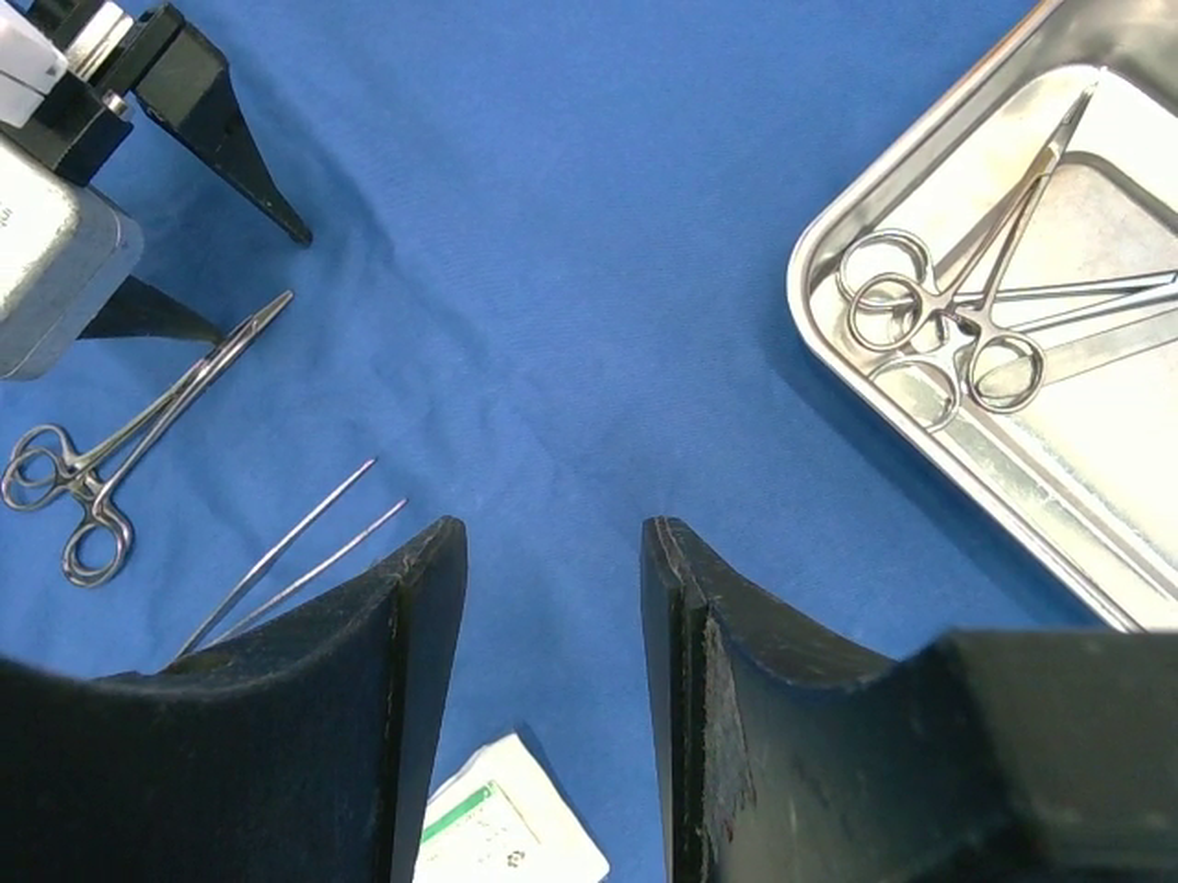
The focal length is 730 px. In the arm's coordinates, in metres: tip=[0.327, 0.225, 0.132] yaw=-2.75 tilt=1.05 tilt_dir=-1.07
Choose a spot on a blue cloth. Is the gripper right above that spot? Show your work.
Blue cloth: at (558, 197)
Where the gripper would land: (616, 544)
Offset right in the picture ≈ -0.020 m
Offset up in the picture ≈ 0.129 m
Picture right, in the arm's axes = (cos(yaw), sin(yaw)) = (cos(-2.75), sin(-2.75)) = (-0.924, -0.382)
Picture up, in the arm's axes = (-sin(yaw), cos(yaw)) = (0.382, -0.924)
Move = offset right * picture right + offset up * picture up = -0.020 * (-0.924, -0.382) + 0.129 * (0.382, -0.924) = (0.068, -0.112) m
Target = tip + move = (0.327, 0.225) + (0.068, -0.112) = (0.395, 0.113) m
Length of the move = sqrt(0.068^2 + (-0.112)^2) = 0.131 m
Lined up (within 0.02 m)? 0.131 >= 0.02, so no
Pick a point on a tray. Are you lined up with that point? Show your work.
Tray: at (1074, 470)
Where the gripper would land: (616, 544)
Offset right in the picture ≈ 0.150 m
Offset up in the picture ≈ 0.022 m
Picture right, in the arm's axes = (cos(yaw), sin(yaw)) = (cos(-2.75), sin(-2.75)) = (-0.924, -0.382)
Picture up, in the arm's axes = (-sin(yaw), cos(yaw)) = (0.382, -0.924)
Move = offset right * picture right + offset up * picture up = 0.150 * (-0.924, -0.382) + 0.022 * (0.382, -0.924) = (-0.130, -0.078) m
Target = tip + move = (0.327, 0.225) + (-0.130, -0.078) = (0.197, 0.147) m
Length of the move = sqrt((-0.130)^2 + (-0.078)^2) = 0.152 m
Lined up (within 0.02 m)? 0.152 >= 0.02, so no
